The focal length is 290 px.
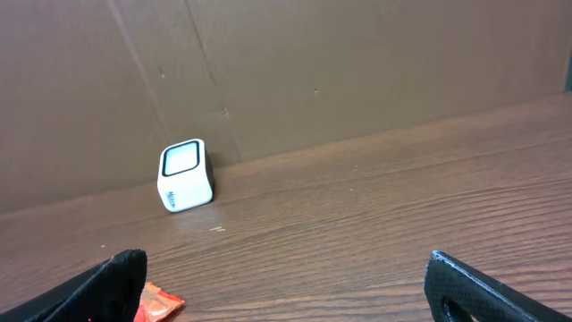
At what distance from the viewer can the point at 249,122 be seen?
2.053 feet

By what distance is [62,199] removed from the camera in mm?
741

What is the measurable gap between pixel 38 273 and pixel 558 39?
0.99m

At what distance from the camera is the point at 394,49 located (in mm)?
548

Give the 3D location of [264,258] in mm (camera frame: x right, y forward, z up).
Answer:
(-24, 367, -126)

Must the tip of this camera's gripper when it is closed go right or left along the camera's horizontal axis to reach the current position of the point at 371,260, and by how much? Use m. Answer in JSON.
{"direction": "right", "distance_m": 0.098}

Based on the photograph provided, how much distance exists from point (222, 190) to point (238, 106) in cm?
17.9

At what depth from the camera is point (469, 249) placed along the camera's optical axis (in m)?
0.30

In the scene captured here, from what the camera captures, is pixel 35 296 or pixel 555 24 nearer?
pixel 35 296

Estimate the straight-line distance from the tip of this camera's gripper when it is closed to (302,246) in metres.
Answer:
0.29

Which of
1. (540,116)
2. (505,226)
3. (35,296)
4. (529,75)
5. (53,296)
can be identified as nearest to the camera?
(53,296)

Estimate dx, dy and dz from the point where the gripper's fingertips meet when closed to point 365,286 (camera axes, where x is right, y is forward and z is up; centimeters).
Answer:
(8.4, 20.0, -9.5)

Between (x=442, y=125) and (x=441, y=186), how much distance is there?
21.9cm

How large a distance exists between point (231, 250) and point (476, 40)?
569mm

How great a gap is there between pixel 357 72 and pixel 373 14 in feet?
0.34

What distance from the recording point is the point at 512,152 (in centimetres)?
43.5

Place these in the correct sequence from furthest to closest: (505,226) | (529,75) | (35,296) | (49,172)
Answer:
(49,172) > (529,75) > (35,296) > (505,226)

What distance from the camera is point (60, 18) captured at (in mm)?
555

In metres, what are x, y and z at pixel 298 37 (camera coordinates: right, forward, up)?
(0.029, 0.548, 0.232)

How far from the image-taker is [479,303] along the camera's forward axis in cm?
6.9

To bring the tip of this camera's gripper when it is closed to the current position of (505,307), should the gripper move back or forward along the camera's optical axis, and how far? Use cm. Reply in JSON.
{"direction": "back", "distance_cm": 3.4}

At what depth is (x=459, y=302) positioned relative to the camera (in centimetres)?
7.7

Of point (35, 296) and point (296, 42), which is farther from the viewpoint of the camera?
point (296, 42)

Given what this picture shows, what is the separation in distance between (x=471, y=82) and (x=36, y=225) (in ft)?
3.18

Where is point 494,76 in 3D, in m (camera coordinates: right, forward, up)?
(0.411, 0.559, 0.162)

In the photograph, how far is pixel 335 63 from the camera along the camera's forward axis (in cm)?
56.5
